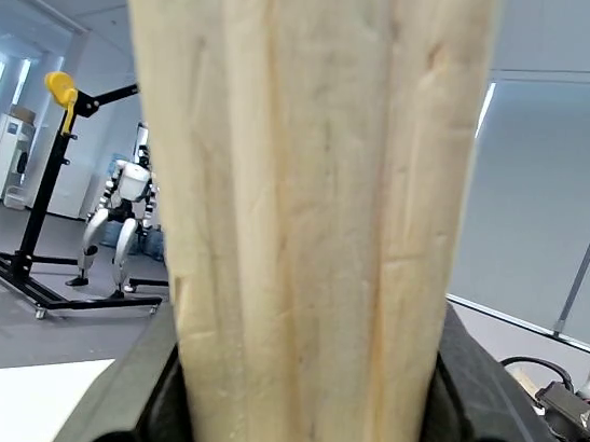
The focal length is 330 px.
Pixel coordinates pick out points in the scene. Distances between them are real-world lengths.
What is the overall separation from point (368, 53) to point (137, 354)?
63 mm

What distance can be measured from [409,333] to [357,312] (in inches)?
0.41

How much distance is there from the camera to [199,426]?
6.0cm

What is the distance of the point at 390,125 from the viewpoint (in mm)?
50

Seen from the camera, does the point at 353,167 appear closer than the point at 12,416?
Yes

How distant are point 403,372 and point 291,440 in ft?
0.085

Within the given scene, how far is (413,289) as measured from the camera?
0.056 meters

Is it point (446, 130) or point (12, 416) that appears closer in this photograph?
point (446, 130)

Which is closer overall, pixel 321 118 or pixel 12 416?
pixel 321 118

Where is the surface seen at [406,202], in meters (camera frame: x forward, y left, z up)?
(0.052, -0.018, 0.003)

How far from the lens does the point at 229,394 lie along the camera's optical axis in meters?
0.059

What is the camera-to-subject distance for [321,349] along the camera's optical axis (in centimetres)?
5.7

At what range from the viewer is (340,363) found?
0.057 meters

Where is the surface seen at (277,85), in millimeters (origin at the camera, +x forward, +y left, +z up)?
(49, 2, 19)

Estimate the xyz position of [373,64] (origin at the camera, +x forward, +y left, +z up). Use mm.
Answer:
(48, -11, 22)

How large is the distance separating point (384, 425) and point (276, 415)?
0.068ft

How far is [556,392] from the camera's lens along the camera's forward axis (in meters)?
0.210

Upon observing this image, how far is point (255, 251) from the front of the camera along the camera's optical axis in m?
0.055

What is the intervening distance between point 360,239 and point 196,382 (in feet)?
0.130

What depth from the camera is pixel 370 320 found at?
0.056 metres

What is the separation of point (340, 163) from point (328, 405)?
4.4cm
